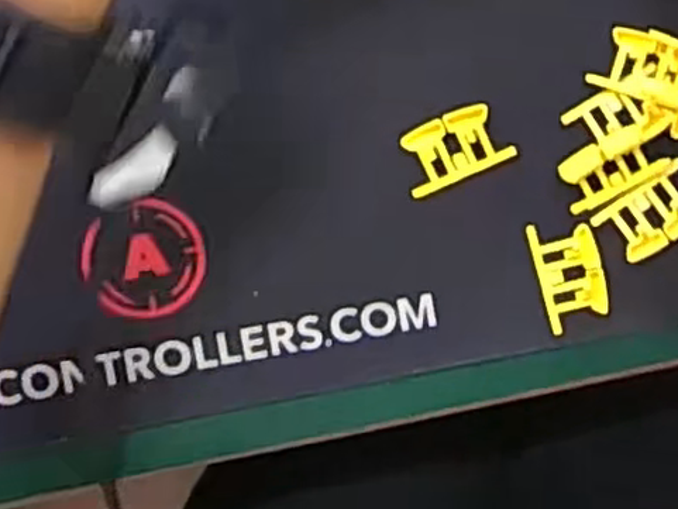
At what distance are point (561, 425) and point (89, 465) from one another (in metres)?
0.30

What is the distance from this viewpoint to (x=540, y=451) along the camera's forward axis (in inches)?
22.83

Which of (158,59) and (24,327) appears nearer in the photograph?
(158,59)

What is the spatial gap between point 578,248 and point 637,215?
2.8cm

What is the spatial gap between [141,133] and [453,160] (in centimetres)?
12.1

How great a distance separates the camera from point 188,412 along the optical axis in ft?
1.28

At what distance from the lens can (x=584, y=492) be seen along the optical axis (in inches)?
22.34

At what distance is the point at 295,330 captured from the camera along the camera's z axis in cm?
37.5

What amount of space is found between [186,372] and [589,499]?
30.7 centimetres

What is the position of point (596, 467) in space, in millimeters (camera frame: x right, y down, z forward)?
(167, 138, 566)

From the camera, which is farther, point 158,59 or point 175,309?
point 175,309

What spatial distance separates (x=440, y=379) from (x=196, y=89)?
17.7 centimetres

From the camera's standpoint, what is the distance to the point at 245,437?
1.348ft

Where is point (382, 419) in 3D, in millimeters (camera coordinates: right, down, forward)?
(21, 73, 407)

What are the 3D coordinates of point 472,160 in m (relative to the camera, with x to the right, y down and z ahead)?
(0.054, -0.038, 0.351)

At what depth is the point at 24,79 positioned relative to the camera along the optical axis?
26.2cm

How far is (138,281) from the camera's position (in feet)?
1.25

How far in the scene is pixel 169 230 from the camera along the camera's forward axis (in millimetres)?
376

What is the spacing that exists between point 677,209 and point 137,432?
238mm

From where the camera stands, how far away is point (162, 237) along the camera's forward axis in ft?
1.24
